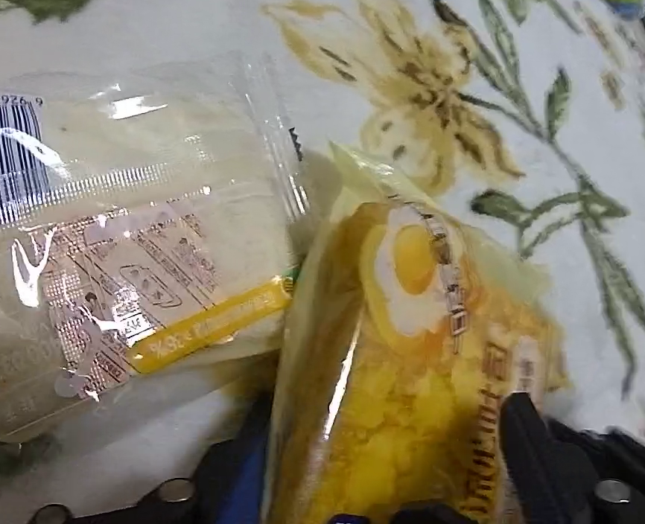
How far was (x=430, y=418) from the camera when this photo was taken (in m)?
0.11

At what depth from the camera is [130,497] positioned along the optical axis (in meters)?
0.09

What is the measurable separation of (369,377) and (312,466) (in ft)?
0.08

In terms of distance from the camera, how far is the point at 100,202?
90mm

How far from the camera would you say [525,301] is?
0.14 metres

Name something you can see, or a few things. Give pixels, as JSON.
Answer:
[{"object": "clear-wrapped pale bun", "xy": [87, 251]}]

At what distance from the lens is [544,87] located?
249 mm

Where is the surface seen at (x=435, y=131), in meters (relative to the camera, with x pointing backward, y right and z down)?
(-0.179, 0.045, -0.054)

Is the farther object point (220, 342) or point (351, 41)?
point (351, 41)

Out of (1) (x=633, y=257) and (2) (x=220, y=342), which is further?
(1) (x=633, y=257)

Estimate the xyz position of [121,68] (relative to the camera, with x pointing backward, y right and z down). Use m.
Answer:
(-0.120, -0.062, -0.057)

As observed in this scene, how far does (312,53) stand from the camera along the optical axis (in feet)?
0.52

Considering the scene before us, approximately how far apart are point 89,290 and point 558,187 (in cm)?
21.8

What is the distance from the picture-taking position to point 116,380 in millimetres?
84

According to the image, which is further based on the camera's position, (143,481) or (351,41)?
(351,41)

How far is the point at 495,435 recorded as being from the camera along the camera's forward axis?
0.393 feet

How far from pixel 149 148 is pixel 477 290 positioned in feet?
0.32
